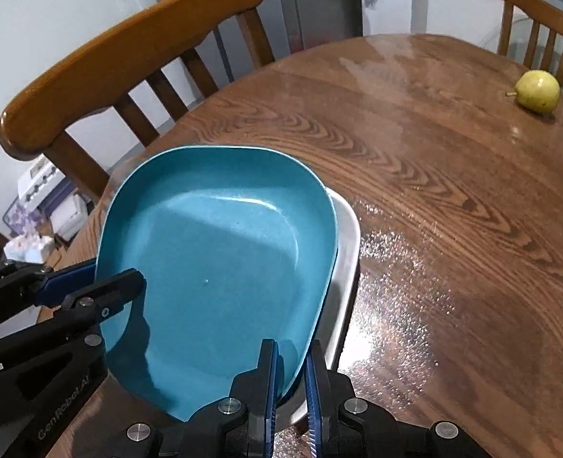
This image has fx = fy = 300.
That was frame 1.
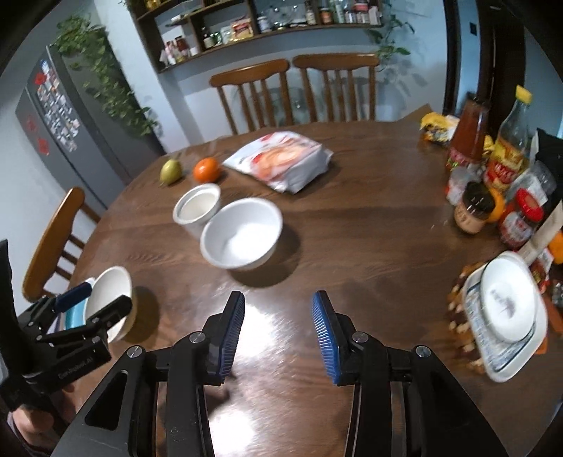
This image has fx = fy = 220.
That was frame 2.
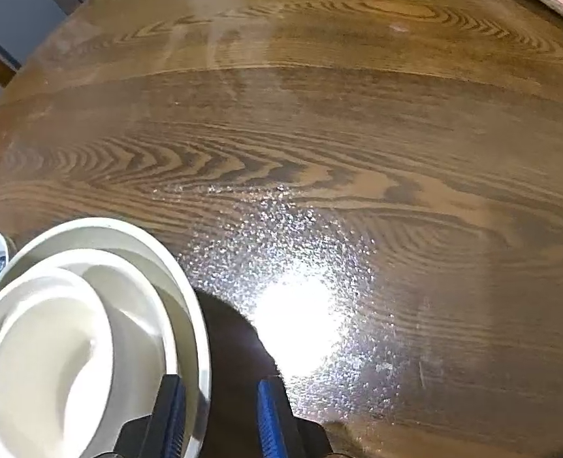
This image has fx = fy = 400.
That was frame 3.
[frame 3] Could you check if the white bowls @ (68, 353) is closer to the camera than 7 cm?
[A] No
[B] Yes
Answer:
A
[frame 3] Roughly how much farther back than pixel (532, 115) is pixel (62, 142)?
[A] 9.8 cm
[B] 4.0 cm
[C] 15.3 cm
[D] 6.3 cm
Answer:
A
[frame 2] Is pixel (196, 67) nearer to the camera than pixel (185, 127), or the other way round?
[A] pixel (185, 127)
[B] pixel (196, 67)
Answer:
B
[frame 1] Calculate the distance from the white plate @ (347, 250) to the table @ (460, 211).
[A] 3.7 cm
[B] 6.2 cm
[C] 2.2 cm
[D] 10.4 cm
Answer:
D
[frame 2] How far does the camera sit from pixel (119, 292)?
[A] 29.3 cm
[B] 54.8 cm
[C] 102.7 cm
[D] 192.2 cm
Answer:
A
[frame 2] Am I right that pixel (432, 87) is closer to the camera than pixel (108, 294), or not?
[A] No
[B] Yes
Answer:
A
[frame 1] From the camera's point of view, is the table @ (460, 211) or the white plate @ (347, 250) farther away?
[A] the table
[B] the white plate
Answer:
A
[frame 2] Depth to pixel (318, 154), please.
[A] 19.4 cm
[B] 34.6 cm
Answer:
B
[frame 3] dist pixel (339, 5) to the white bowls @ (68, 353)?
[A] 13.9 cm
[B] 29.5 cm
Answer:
B
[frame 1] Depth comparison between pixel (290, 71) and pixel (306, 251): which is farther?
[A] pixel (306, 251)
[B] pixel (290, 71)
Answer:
B
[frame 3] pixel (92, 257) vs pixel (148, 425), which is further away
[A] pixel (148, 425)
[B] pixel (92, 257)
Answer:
B
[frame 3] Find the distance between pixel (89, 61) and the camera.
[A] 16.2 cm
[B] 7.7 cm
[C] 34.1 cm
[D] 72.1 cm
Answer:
C
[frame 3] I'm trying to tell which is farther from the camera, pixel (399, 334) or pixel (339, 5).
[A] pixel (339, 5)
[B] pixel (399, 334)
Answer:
A
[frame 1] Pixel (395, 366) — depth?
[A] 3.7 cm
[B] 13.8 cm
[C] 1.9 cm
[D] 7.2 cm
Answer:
B
